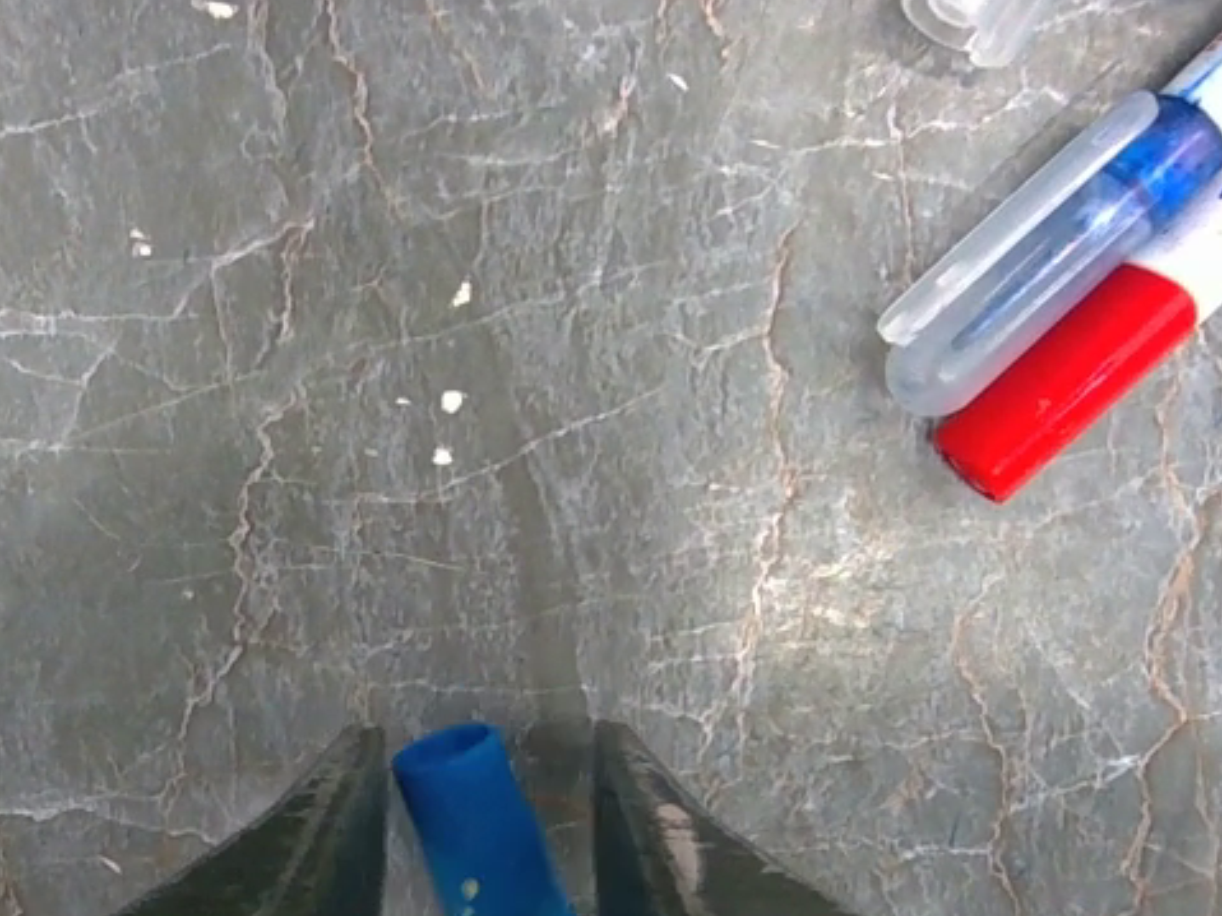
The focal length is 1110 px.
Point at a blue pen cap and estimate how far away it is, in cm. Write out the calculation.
Pixel: (503, 899)
Edges: (430, 870), (539, 832)
Span in pixels = sqrt((539 - 430)**2 + (870 - 832)**2) = 115 px
Actual span ~ 1.5 cm
Depth = focal length * actual span / span in pixels = 1110 * 1.5 / 115 = 14.5 cm
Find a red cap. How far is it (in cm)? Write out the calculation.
Pixel: (998, 440)
Edges: (1037, 343), (1099, 414)
Span in pixels = sqrt((1099 - 1037)**2 + (414 - 343)**2) = 94 px
Actual span ~ 1.1 cm
Depth = focal length * actual span / span in pixels = 1110 * 1.1 / 94 = 13.0 cm
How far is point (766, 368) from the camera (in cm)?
14.1
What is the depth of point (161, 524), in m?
0.15
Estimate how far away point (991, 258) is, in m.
0.13
